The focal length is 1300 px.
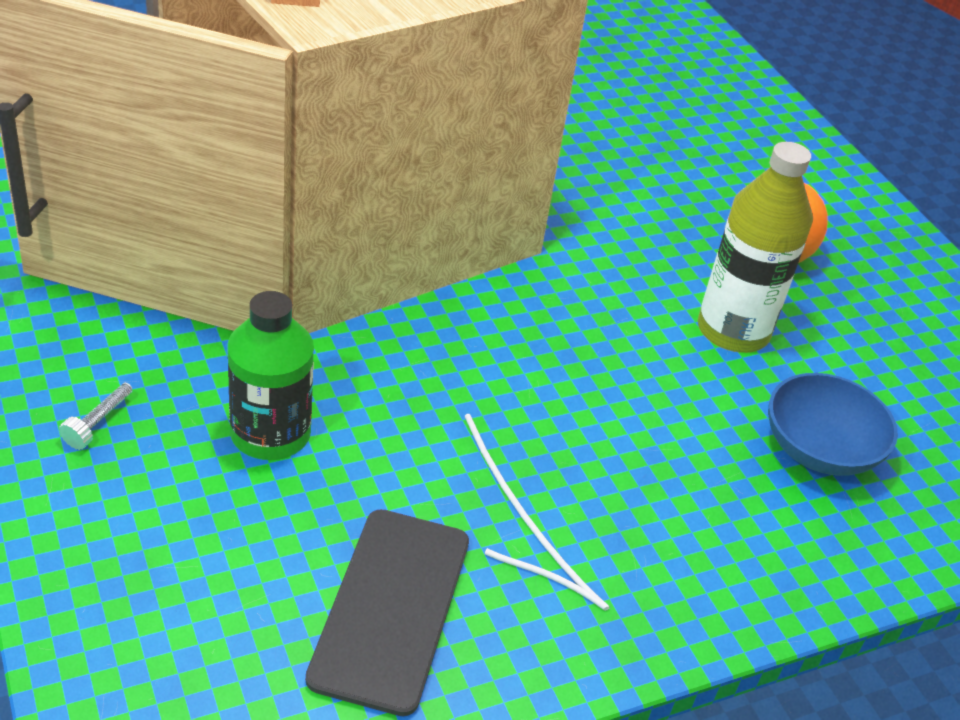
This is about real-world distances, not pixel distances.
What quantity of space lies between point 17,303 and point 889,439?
723mm

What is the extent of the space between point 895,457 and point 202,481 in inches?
21.89

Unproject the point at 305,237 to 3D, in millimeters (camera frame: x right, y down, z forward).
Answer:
(-137, -96, 1017)

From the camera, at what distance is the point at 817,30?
10.588 ft

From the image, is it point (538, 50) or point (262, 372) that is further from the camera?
point (538, 50)

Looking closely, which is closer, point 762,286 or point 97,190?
point 97,190

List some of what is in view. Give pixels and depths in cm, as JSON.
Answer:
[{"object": "bottle", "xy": [270, 380], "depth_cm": 92.6}]

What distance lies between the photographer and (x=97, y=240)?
3.455ft

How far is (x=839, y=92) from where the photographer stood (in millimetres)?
3016

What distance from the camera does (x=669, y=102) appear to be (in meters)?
1.427

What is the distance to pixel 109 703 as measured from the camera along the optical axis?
2.695 feet

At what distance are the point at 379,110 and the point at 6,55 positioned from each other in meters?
0.276

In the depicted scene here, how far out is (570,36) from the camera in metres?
1.045

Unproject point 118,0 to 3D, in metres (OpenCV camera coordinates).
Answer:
(-0.824, -0.819, 2.952)

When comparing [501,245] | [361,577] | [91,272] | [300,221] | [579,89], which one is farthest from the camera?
[579,89]

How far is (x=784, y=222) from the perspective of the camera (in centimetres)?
104.4

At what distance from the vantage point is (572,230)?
4.059 feet

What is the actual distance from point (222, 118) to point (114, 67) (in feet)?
0.280
